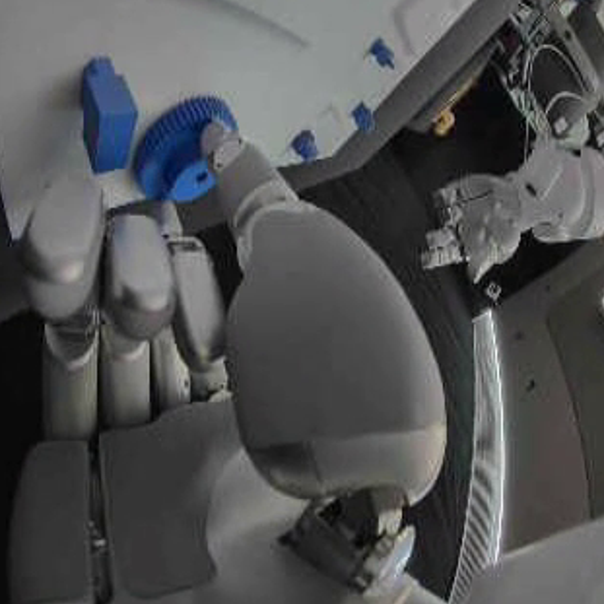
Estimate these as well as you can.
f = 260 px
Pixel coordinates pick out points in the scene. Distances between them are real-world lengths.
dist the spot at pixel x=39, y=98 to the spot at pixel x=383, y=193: 78 in.
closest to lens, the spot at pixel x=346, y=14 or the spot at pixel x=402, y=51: The spot at pixel x=346, y=14.
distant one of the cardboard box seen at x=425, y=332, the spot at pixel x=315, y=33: Can't see any cardboard box.
